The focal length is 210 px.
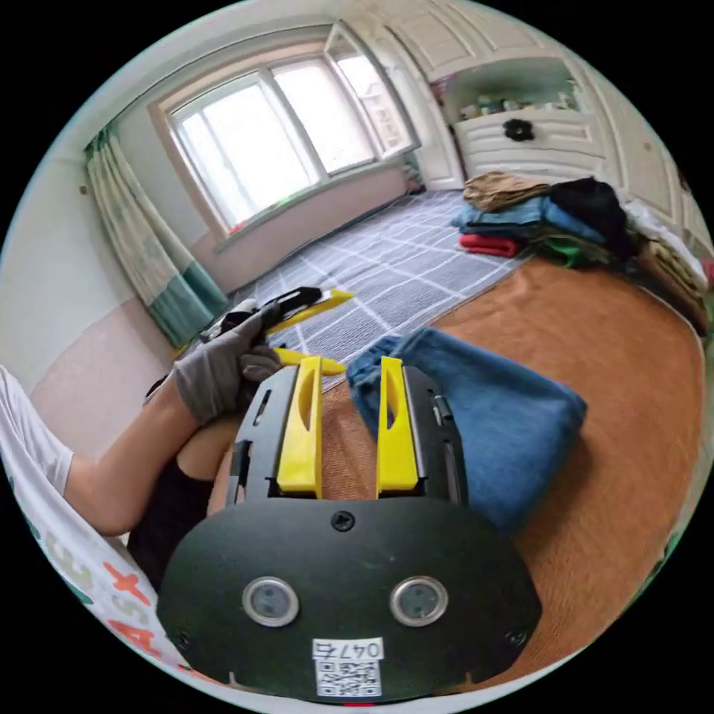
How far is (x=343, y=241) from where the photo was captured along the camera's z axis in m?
1.245

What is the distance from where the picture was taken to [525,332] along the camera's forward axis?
317 millimetres

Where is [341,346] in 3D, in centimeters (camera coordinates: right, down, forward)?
(-4.0, -3.3, 48.2)

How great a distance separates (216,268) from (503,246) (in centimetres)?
186.4

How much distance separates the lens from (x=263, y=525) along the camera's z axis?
0.041 m

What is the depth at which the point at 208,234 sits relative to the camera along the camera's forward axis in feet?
3.938

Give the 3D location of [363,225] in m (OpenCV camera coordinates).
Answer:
(0.031, -1.020, 1.395)

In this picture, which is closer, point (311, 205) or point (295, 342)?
point (295, 342)

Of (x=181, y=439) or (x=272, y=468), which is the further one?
(x=181, y=439)

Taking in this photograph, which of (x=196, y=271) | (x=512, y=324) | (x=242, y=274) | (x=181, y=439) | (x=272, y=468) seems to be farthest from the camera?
(x=242, y=274)

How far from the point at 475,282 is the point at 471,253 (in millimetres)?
200

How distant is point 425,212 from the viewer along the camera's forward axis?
1118mm

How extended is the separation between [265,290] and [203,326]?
0.622 metres

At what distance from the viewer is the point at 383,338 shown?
0.441 metres

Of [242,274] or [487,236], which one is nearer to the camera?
[487,236]

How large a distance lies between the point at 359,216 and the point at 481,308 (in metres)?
1.678

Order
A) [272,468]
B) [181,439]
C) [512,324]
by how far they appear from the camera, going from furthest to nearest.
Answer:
[512,324]
[181,439]
[272,468]

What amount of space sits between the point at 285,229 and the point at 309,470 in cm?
185.8

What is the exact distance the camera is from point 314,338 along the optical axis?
1.814 feet

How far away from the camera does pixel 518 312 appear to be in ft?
1.152

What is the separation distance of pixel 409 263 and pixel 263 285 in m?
1.065

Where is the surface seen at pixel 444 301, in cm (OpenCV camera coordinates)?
(20.4, -14.0, 46.3)

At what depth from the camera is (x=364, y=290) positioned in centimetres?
64.7
